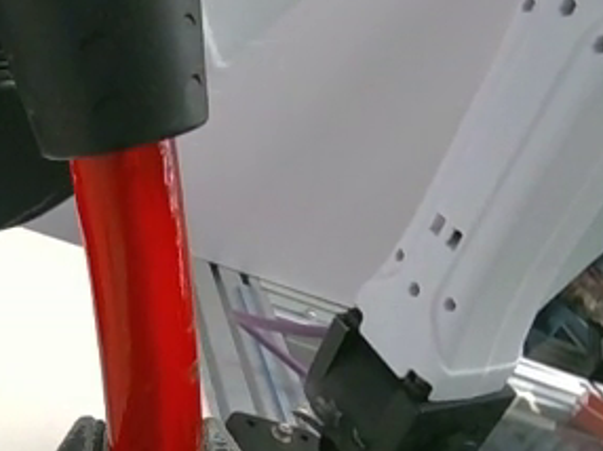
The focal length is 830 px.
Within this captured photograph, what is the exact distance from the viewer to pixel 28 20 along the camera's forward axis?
0.080 metres

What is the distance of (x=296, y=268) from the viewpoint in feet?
2.429

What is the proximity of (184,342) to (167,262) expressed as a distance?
0.011m

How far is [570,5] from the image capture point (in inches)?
12.43

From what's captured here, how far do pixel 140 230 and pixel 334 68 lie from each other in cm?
57.8

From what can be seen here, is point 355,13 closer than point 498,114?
No

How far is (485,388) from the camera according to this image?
1.245 feet

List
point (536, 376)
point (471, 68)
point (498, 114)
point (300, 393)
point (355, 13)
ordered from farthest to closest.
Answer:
point (536, 376) > point (471, 68) > point (355, 13) > point (300, 393) > point (498, 114)

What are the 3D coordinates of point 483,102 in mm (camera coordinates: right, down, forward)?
(67, -45, 339)

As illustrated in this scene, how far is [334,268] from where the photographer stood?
2.459ft

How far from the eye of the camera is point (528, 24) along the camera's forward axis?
322 mm

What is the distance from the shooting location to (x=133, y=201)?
0.287 feet

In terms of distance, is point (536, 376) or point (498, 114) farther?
point (536, 376)

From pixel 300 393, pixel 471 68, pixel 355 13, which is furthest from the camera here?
pixel 471 68

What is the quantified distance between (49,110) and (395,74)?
1.974 feet

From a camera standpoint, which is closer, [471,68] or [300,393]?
[300,393]

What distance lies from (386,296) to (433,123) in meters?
0.344

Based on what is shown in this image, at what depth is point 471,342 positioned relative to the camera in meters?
0.358

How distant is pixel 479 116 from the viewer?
0.339 meters

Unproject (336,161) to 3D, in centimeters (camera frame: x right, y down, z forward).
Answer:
(2.5, -5.0, 69.5)

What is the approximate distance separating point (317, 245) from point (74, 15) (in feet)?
2.154

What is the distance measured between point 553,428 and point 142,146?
0.747m

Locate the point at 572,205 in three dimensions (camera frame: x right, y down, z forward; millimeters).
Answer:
(100, -6, 336)
